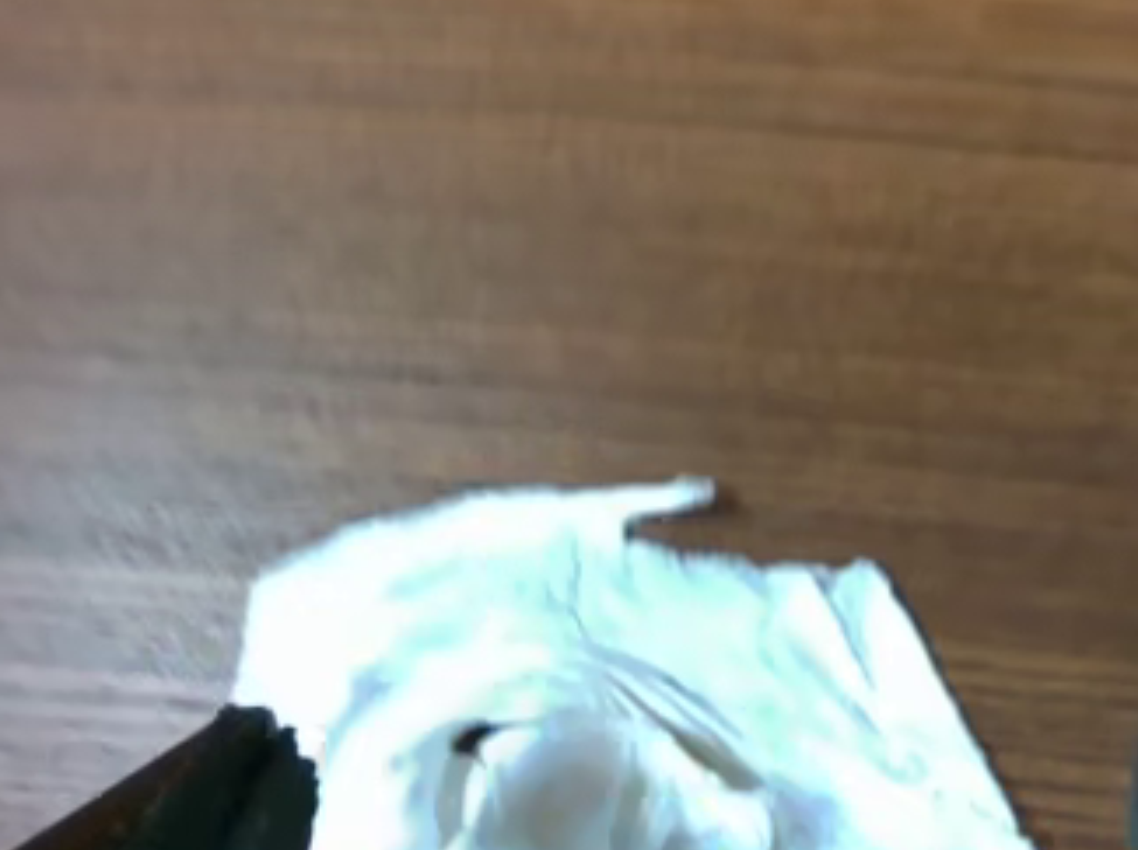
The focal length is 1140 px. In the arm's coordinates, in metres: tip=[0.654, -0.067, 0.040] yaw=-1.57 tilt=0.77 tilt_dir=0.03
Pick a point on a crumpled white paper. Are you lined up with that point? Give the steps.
Crumpled white paper: pixel (646, 732)
Going straight down, the gripper lands at: (721, 758)
Gap right in the image: about -0.009 m
Gap up in the image: about 0.003 m
Image right, in the arm's axes = (cos(yaw), sin(yaw)) = (cos(-1.57), sin(-1.57)) = (0.001, -1.000)
Image up, in the arm's axes = (-sin(yaw), cos(yaw)) = (1.000, 0.001)
Move = gap right * image right + gap up * image up = -0.009 * (0.001, -1.000) + 0.003 * (1.000, 0.001) = (0.003, 0.009) m
Target = tip + move = (0.654, -0.067) + (0.003, 0.009) = (0.657, -0.058) m
Length of the move = sqrt(0.003^2 + 0.009^2) = 0.009 m
Lined up (within 0.02 m)? 0.009 < 0.02, so yes
